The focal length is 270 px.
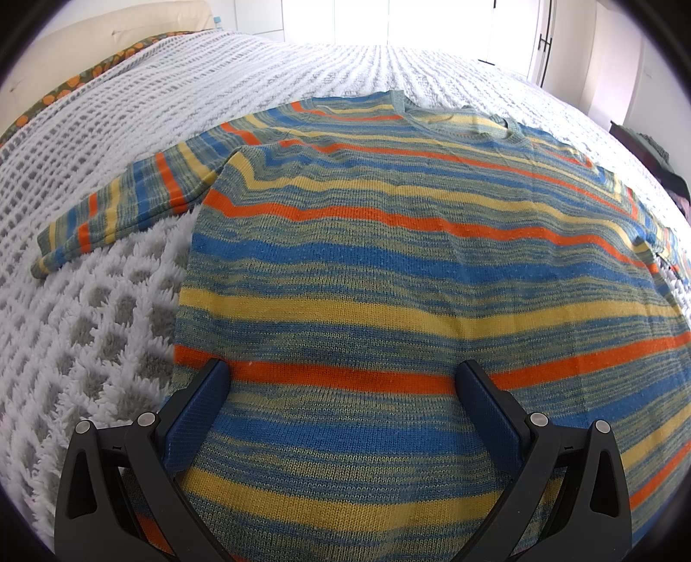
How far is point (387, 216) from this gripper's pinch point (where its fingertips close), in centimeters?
7.4

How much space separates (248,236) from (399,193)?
3.39 inches

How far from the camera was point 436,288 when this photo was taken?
0.111 metres

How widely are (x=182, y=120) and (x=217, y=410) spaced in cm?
39.2

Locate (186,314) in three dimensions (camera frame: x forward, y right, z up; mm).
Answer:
(102, -68, -12)

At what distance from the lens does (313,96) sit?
295mm

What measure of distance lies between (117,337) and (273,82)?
0.490 meters

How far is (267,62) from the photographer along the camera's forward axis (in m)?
0.533

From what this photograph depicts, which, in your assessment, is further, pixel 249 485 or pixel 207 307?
pixel 207 307

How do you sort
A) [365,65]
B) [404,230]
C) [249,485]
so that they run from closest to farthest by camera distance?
[249,485] → [404,230] → [365,65]

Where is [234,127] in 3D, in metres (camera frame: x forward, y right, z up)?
(0.228, -0.113, 0.167)

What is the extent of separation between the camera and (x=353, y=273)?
0.112 meters

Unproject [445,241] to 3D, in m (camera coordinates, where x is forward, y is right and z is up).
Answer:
(0.124, 0.051, 0.022)

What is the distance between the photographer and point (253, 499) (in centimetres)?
6.0

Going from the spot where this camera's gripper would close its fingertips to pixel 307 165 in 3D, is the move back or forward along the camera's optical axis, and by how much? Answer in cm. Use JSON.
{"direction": "forward", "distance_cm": 3.1}

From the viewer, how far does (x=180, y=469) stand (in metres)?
0.054

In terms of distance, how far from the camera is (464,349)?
98mm

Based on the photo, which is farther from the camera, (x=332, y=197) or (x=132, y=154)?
(x=132, y=154)

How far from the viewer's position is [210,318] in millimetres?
105

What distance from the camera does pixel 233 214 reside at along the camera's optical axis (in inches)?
5.32

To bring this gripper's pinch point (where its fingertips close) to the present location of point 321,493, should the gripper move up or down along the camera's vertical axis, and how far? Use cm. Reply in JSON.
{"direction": "down", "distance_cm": 2.8}

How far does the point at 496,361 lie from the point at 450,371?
0.070 feet

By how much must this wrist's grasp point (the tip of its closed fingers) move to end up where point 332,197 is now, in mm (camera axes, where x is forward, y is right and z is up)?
(9, -5, 83)

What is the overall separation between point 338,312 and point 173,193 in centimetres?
15.8

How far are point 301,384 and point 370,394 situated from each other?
2.4cm

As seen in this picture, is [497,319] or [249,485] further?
[497,319]

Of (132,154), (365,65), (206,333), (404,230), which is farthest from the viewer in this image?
(365,65)
